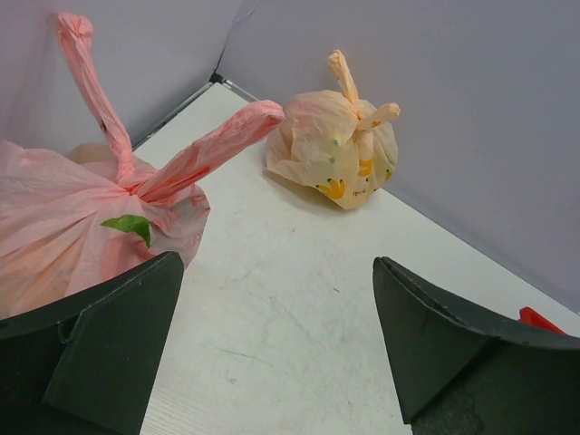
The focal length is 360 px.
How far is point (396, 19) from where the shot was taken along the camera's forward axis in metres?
0.649

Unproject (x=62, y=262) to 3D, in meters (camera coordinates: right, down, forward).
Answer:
(-0.144, 0.026, 0.225)

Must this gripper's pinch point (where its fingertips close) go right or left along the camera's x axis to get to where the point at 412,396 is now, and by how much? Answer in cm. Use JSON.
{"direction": "right", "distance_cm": 4.0}

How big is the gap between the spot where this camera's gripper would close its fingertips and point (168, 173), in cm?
12.9

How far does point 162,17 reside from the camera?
1.586 feet

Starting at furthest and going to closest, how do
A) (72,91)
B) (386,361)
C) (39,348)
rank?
(386,361) > (72,91) > (39,348)

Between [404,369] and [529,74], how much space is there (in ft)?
2.433

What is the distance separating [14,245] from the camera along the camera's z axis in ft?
0.717

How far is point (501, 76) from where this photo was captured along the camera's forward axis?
65.8 cm

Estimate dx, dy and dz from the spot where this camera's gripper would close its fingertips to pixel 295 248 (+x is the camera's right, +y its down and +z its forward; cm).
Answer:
(1.8, 2.8, 44.4)

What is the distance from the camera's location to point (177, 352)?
1.335 feet

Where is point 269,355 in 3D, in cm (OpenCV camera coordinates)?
(-2.4, 17.3, 45.8)

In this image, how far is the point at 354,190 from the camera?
2.219ft

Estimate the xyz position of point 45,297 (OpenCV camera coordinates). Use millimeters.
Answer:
(-149, 47, 217)

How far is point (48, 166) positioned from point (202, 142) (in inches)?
4.72

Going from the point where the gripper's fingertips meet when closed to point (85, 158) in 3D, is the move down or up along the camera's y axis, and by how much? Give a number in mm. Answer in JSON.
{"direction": "up", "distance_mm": 74}

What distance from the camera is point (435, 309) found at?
0.092 metres

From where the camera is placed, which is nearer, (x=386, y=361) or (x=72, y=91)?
(x=72, y=91)

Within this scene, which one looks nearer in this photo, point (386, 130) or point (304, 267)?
point (304, 267)

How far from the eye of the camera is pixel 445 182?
32.67 inches

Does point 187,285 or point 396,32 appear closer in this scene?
point 187,285

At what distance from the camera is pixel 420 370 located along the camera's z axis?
9.4 centimetres

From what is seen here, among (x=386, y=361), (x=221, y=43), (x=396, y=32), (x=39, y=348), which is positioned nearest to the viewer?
(x=39, y=348)

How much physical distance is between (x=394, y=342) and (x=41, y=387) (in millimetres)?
97

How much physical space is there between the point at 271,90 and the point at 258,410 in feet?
2.145

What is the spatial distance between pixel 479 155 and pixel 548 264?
1.237 ft

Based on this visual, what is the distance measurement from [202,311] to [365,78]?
0.565 meters
